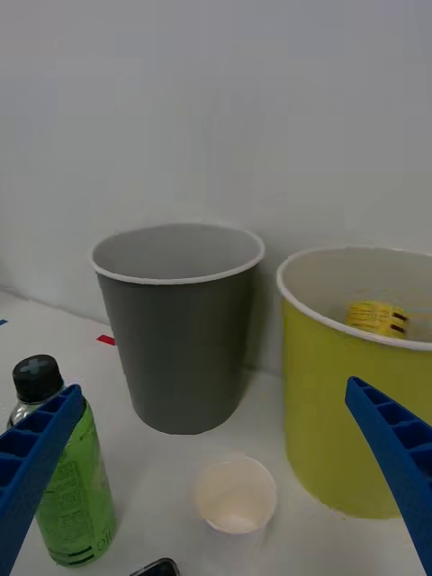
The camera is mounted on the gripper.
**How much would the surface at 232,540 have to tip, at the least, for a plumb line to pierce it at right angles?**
77°

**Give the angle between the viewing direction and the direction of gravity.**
64°

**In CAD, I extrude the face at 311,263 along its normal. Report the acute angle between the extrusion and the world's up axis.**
75°

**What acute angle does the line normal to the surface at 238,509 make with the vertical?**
67°

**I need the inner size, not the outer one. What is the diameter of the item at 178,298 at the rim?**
7.3 inches

